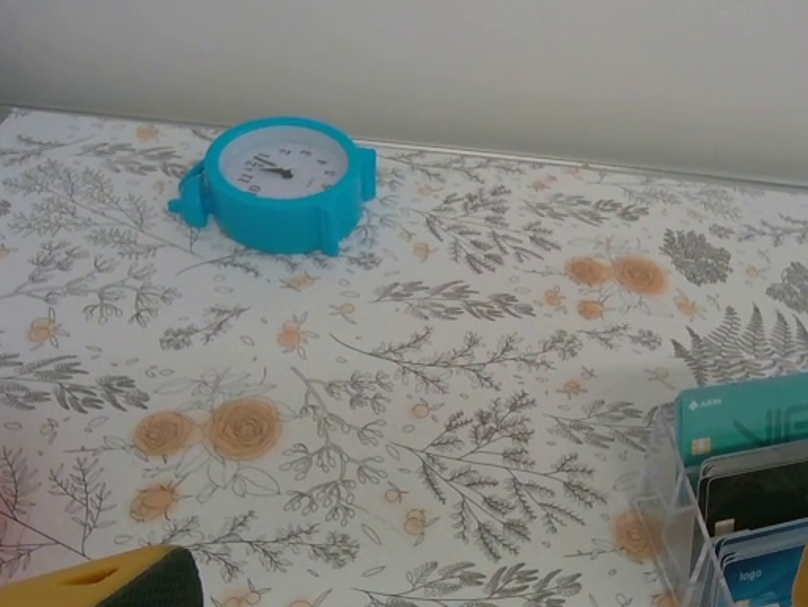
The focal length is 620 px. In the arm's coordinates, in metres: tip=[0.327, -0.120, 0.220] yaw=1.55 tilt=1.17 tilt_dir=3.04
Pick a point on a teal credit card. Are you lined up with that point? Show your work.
Teal credit card: at (731, 417)
Spot straight below the gripper: below the picture
Error right in the picture: about 0.147 m
Error up in the picture: about 0.141 m
Picture right, in the arm's axes = (cos(yaw), sin(yaw)) = (cos(1.55), sin(1.55)) = (0.021, 1.000)
Picture up, in the arm's axes = (-sin(yaw), cos(yaw)) = (-1.000, 0.021)
Move = error right * picture right + error up * picture up = 0.147 * (0.021, 1.000) + 0.141 * (-1.000, 0.021) = (-0.138, 0.150) m
Target = tip + move = (0.327, -0.120) + (-0.138, 0.150) = (0.189, 0.030) m
Distance to move = sqrt((-0.138)^2 + 0.150^2) = 0.204 m
Lined up (within 0.02 m)? 0.204 >= 0.02, so no
